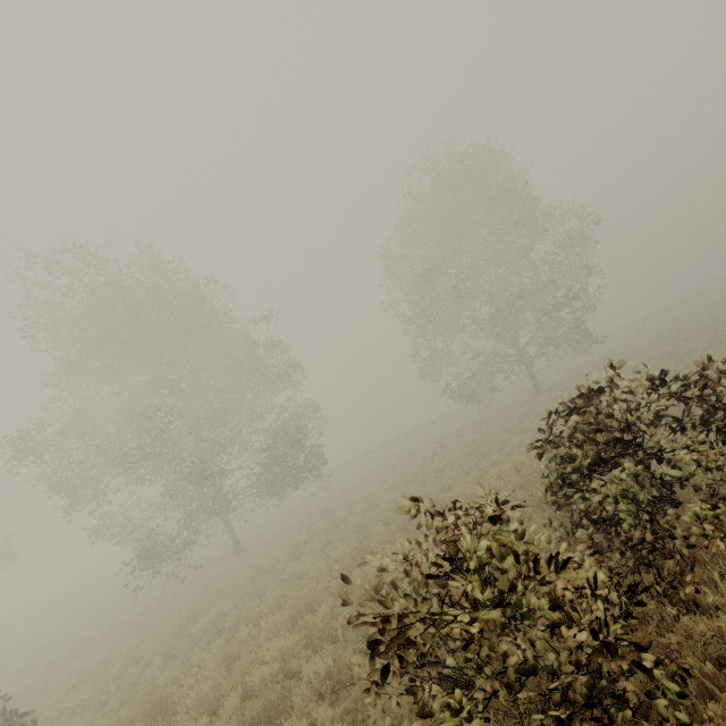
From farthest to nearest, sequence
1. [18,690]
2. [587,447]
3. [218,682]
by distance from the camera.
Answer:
[18,690] → [218,682] → [587,447]

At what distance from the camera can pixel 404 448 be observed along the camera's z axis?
106 ft

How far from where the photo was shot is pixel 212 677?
7.26m

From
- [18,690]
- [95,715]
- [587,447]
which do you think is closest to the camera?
[587,447]

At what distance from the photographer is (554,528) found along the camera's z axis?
258 inches

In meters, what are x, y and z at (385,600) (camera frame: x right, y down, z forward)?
(0.18, 1.94, 2.97)

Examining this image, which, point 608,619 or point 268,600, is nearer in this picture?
point 608,619

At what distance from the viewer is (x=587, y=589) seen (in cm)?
278

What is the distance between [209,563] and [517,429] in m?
17.3

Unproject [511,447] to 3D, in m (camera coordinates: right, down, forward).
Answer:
(6.16, 3.51, 15.09)

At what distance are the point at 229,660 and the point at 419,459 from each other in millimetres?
14118

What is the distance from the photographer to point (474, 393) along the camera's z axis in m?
26.5

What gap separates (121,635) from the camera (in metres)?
13.8

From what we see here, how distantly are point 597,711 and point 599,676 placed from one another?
1.14 ft

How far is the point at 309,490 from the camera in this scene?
32.9 m

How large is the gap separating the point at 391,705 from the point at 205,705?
5.30 m

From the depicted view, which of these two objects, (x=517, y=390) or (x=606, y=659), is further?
(x=517, y=390)

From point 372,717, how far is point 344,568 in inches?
234

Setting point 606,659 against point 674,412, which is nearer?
point 606,659

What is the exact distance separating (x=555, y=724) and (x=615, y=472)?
2.65 meters

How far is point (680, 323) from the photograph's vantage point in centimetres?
2969
